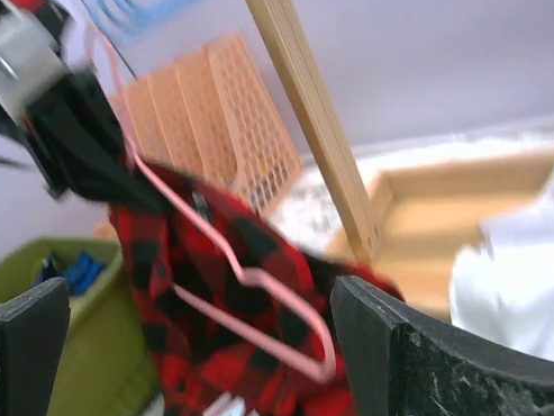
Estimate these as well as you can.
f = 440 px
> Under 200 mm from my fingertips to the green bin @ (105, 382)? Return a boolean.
false
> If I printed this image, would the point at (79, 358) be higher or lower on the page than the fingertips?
lower
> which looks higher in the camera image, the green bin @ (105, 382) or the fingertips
the fingertips
